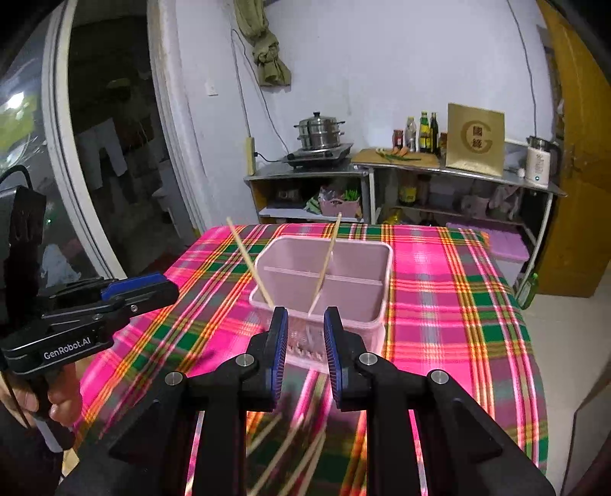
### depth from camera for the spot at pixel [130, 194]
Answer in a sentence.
The z-distance from the camera to the spot at pixel [130, 194] is 89.8 inches.

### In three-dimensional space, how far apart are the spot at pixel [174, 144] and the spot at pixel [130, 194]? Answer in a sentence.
The spot at pixel [174, 144] and the spot at pixel [130, 194] are 76.7 inches apart.

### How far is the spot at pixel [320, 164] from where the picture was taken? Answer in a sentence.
The spot at pixel [320, 164] appears at a camera distance of 46.2 inches.

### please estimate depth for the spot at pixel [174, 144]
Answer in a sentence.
The camera depth at the spot at pixel [174, 144] is 40.2 inches.

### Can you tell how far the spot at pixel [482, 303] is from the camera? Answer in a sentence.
The spot at pixel [482, 303] lies at roughly 11.9 inches from the camera.

